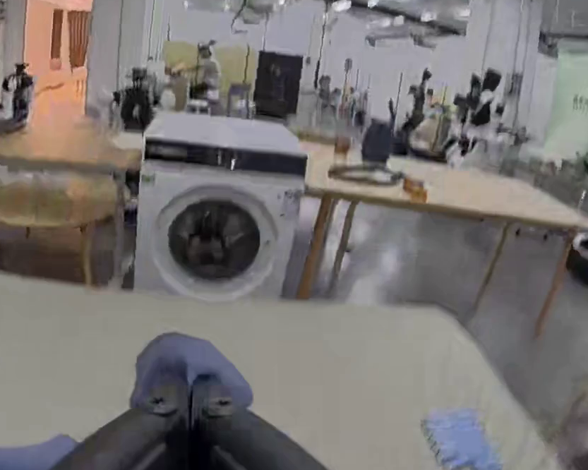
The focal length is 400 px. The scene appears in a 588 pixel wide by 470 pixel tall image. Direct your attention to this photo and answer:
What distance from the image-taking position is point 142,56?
18.142 feet

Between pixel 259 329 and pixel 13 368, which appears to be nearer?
pixel 13 368

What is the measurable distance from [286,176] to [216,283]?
0.51 metres

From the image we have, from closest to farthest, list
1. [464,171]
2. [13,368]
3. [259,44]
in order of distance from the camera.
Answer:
1. [13,368]
2. [464,171]
3. [259,44]

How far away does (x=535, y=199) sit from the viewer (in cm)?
213.6

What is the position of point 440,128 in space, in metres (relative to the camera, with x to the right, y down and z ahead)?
(2.512, -1.705, 6.412)

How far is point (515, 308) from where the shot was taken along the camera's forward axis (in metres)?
2.65

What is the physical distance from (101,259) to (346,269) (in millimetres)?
1597

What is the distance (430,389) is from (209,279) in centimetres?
99.2

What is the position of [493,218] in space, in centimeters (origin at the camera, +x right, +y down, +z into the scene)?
(89.0, -5.8, 167.2)

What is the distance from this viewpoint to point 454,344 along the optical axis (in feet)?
3.33

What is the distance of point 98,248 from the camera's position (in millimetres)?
2154

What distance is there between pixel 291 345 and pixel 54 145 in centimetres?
124.3

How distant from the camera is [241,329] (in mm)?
905

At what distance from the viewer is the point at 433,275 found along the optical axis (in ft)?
9.58

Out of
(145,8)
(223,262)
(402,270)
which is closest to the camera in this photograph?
(223,262)

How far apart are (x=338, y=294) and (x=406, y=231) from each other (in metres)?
1.55

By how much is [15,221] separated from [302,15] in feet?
23.31

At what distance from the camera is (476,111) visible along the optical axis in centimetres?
392.3

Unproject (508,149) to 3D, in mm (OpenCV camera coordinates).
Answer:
(2434, -867, 4097)

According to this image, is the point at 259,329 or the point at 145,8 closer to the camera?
the point at 259,329

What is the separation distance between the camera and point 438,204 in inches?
61.88

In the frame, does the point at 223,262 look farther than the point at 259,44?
No
